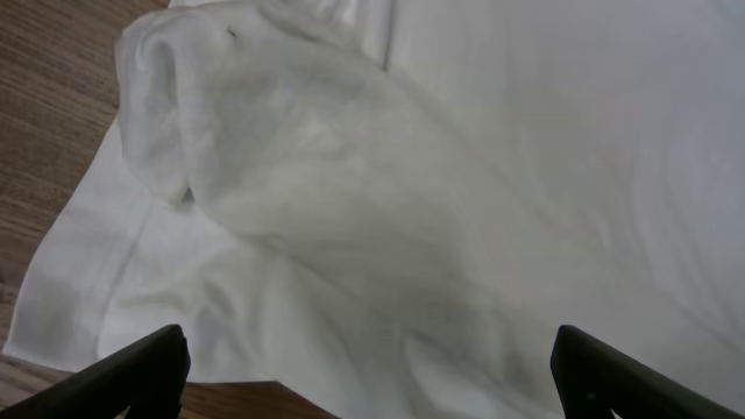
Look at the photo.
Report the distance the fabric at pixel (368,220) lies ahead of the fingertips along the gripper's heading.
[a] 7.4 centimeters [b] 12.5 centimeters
a
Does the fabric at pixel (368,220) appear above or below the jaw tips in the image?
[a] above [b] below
a
